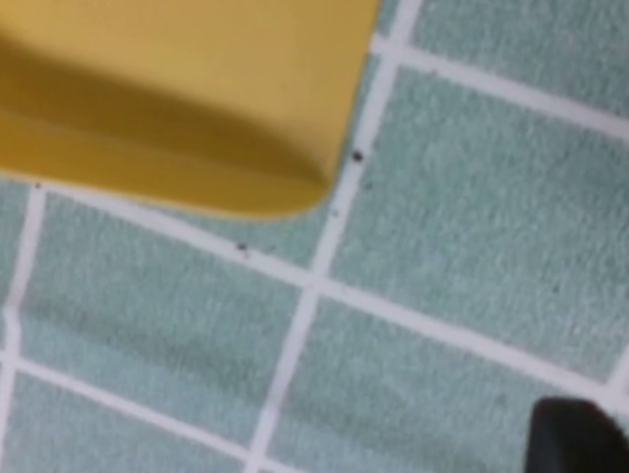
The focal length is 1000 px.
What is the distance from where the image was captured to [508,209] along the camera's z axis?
0.483 feet

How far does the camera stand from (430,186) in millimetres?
148

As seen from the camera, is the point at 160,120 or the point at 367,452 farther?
the point at 367,452

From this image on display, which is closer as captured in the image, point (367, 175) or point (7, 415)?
point (367, 175)

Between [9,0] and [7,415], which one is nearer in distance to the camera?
[9,0]

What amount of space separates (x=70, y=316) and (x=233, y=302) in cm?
3.1

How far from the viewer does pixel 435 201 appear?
14.9 cm

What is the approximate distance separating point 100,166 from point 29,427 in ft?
0.20

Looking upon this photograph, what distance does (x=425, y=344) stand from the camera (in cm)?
16.1

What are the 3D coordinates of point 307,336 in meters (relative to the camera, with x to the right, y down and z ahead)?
(-0.001, 0.016, 0.165)

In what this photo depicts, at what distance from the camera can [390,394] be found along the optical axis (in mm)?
167

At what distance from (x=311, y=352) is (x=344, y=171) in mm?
34

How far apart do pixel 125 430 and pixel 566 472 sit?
0.11 meters

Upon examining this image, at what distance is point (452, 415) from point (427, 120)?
0.05 meters

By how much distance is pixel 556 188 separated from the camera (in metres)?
0.14

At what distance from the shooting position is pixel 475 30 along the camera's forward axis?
13.7 cm

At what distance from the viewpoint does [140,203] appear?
0.16 m

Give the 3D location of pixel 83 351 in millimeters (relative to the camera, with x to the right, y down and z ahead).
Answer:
(-41, 20, 178)

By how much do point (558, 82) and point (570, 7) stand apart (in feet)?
0.03

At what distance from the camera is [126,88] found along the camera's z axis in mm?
153

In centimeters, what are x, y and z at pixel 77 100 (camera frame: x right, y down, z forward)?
(-3.7, -2.1, 15.6)
